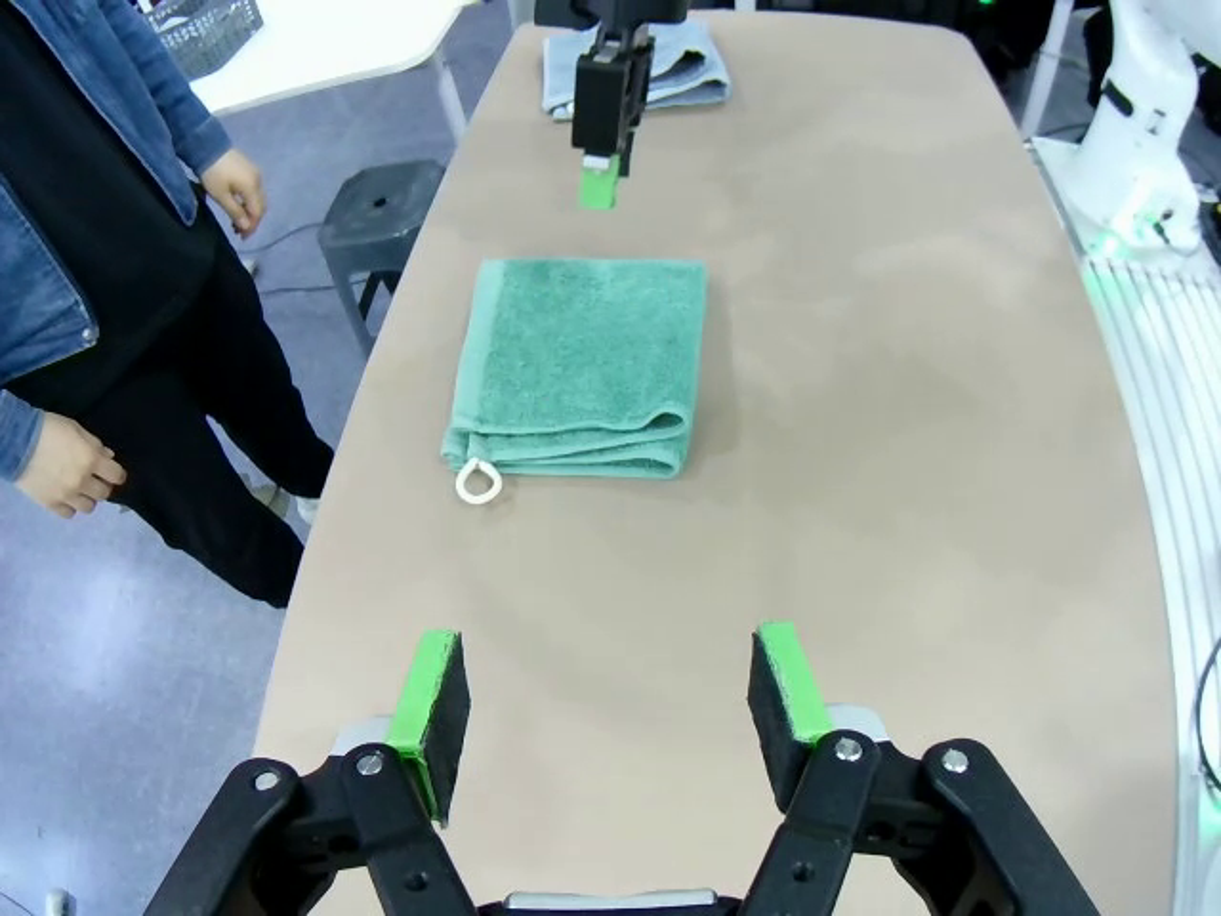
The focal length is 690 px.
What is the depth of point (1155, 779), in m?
0.302
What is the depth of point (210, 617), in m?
1.414
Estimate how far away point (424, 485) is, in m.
0.468
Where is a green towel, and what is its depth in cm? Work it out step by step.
Pixel: (580, 369)
Edge pixels: (459, 362), (698, 371)
Size in the image = √((698 − 459)² + (371 − 362)²) = 239 px
True size ≈ 17.1 cm
Depth = focal length × true size / size in the image = 690 × 17.1 / 239 = 49.4 cm
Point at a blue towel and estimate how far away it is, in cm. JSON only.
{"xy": [699, 77], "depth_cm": 62.3}
